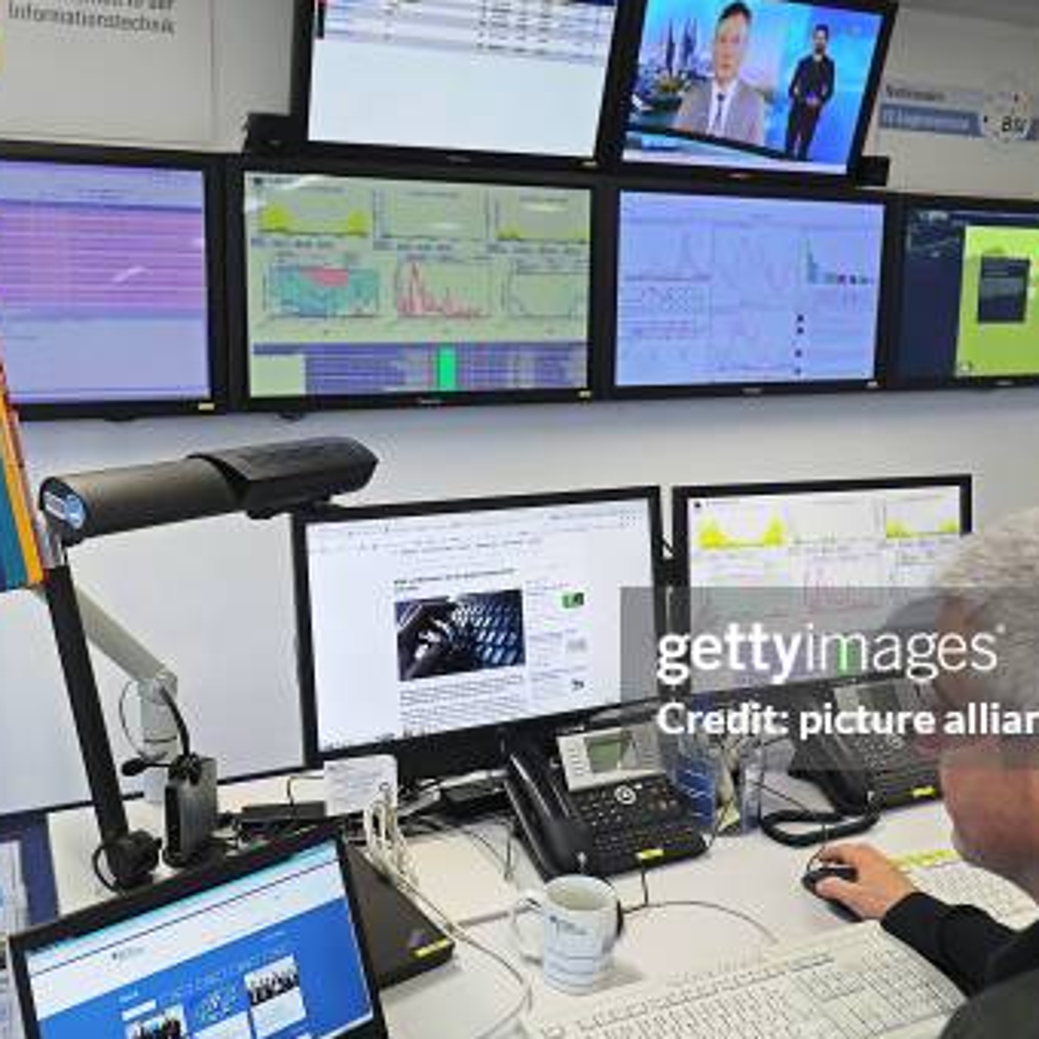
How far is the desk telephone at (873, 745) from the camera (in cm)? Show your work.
Opposite edges: (790, 769), (936, 769)
Actual size across the line of sight ≈ 23.6 cm
Size in pixels = 936 - 790 = 146 px
Focal length ≈ 1050 px
Depth = focal length · actual size / size in pixels = 1050 · 23.6 / 146 = 169.7 cm
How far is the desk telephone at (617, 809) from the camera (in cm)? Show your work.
Opposite edges: (510, 804), (689, 805)
Actual size across the line of sight ≈ 25.7 cm
Size in pixels = √((689 - 510)² + (805 - 804)²) = 179 px
Depth = focal length · actual size / size in pixels = 1050 · 25.7 / 179 = 150.8 cm
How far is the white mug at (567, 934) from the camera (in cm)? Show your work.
Opposite edges: (572, 874), (572, 994)
Actual size across the line of sight ≈ 13.7 cm
Size in pixels = 994 - 874 = 120 px
Depth = focal length · actual size / size in pixels = 1050 · 13.7 / 120 = 119.9 cm
